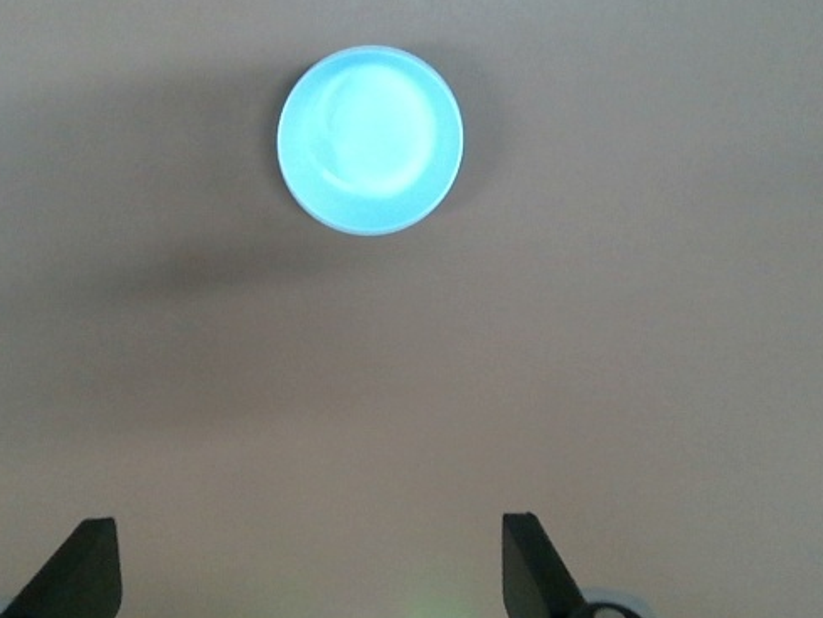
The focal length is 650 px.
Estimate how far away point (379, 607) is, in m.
0.641
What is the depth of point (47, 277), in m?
0.507
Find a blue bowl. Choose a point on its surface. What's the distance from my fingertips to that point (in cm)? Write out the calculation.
Where the fingertips would meet: at (311, 526), depth: about 16.4 cm
Blue bowl: at (371, 125), depth: about 45.7 cm
Forward = object depth - fingertip depth = 45.7 - 16.4 = 29.3 cm
Right of the fingertips: about 2.3 cm
Down from the fingertips: about -17.4 cm
Total distance = sqrt(forward^2 + right^2 + down^2) = sqrt(29.3^2 + 2.3^2 + (-17.4)^2) = 34.2 cm
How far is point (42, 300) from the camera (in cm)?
51.5
